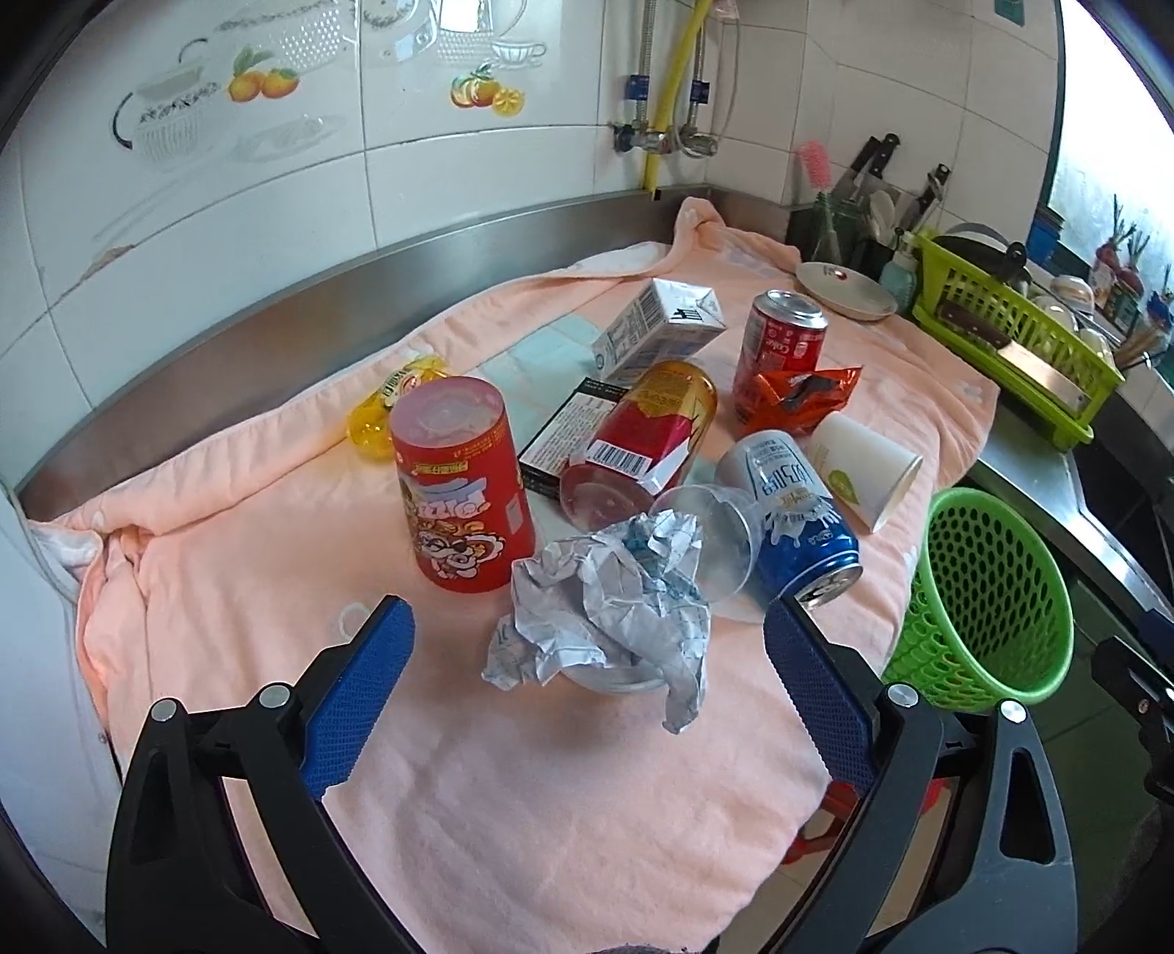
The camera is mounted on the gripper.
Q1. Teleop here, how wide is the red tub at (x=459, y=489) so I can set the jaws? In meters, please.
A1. Approx. 0.060 m.

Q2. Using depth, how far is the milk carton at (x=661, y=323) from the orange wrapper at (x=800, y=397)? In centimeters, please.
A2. Approx. 11.9 cm.

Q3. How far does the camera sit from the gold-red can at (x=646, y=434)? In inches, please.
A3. Approx. 10.8 in.

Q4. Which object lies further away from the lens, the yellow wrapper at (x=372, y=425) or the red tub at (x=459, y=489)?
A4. The yellow wrapper.

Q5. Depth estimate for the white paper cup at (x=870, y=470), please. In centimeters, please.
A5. Approx. 28.4 cm.

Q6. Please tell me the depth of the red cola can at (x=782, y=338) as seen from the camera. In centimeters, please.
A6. Approx. 31.4 cm.

